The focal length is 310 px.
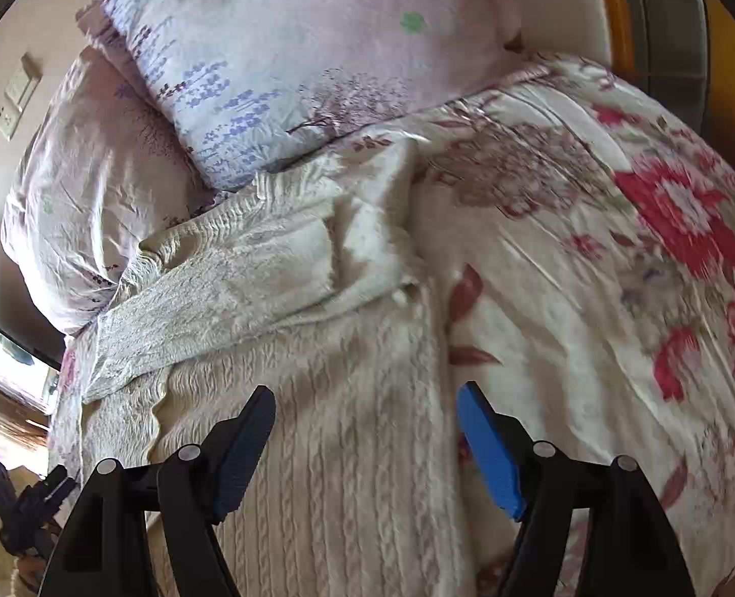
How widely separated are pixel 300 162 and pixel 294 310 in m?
0.218

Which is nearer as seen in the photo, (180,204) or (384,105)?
(384,105)

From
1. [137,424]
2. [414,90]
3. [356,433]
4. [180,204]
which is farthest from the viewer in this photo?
[180,204]

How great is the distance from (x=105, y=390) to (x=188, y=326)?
0.197 metres

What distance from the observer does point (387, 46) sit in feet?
0.709

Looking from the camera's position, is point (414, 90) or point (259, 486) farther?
point (414, 90)

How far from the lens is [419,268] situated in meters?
0.175

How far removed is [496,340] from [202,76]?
1.143 feet

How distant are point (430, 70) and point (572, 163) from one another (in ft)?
0.536

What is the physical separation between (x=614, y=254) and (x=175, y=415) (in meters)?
0.332

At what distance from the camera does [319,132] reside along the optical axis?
30.6 cm

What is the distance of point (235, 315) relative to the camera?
0.711ft

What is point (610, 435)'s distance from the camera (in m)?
0.098

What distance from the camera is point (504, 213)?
188mm

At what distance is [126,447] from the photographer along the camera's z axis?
8.20 inches

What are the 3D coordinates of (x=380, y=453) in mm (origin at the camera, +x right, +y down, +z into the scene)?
(6, 76, 141)

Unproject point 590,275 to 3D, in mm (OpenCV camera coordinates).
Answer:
(123, -14, 141)

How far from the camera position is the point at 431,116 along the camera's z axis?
28.4 cm

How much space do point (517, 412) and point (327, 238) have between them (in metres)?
0.160

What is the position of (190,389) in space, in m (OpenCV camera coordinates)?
(-0.142, 0.072, 0.214)

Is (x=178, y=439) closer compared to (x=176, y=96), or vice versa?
(x=178, y=439)

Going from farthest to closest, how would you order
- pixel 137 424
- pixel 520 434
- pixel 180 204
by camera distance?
1. pixel 180 204
2. pixel 137 424
3. pixel 520 434

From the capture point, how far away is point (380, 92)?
266 millimetres
